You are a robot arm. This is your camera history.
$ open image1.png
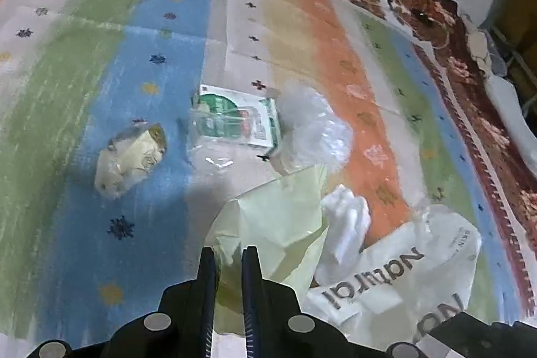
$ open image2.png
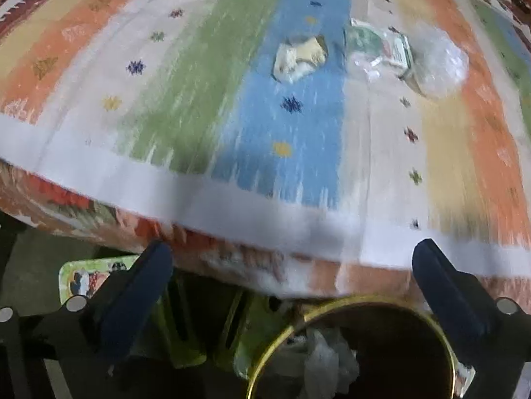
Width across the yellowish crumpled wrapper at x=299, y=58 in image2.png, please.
42 mm.
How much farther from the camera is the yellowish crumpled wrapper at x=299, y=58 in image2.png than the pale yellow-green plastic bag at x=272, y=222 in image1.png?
159 mm.
